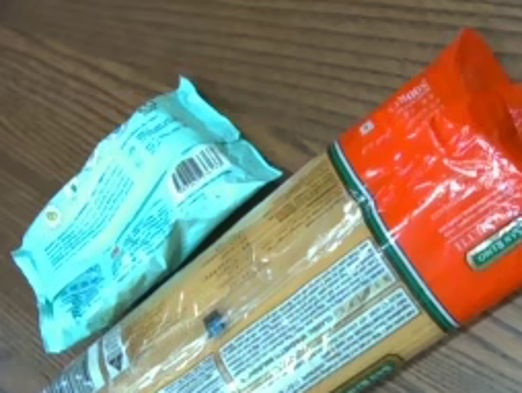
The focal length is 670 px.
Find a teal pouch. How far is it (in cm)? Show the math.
Location: (126, 212)
Endpoints: (35, 294), (230, 123)
Size in pixels = √((230 - 35)² + (294 - 123)²) = 259 px
Physical size ≈ 12.4 cm
Distance = focal length × physical size / size in pixels = 670 × 12.4 / 259 = 32.1 cm
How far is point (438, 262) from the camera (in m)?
0.230
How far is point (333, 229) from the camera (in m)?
0.245
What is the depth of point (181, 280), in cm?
27.4
